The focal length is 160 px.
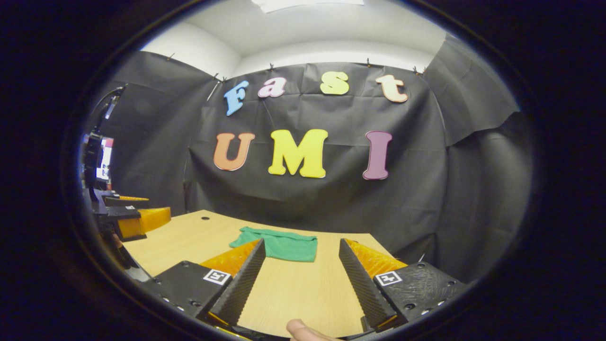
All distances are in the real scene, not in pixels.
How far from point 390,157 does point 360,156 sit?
184mm

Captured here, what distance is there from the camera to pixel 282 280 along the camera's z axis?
1.220 ft

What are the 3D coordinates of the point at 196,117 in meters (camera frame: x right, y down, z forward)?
(-0.962, -0.583, 0.999)

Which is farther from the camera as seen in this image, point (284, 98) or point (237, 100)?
point (237, 100)

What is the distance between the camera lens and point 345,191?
81.8 centimetres

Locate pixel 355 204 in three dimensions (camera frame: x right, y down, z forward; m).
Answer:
(0.287, 0.190, 0.813)

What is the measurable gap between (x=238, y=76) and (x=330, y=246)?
1.77m

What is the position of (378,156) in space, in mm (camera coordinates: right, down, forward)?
(406, -118, 760)

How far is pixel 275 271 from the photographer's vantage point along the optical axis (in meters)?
0.42

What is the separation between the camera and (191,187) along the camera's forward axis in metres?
0.96

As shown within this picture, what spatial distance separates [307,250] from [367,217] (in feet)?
1.37

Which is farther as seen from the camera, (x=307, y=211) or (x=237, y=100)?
(x=237, y=100)

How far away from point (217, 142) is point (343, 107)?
37.06 inches

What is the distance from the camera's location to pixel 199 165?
0.97 metres

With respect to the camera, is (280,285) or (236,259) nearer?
(236,259)

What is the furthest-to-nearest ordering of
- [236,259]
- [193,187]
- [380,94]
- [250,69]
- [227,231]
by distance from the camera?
[250,69]
[193,187]
[380,94]
[227,231]
[236,259]

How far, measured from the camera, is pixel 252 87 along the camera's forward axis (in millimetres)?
1033

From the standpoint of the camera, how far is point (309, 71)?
92.4 cm

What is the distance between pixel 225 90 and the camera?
3.627ft

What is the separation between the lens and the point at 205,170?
96.0 cm

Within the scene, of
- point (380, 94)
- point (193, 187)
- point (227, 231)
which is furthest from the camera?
point (193, 187)

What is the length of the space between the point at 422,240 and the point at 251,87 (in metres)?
1.78

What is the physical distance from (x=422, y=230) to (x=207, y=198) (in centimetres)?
147.2
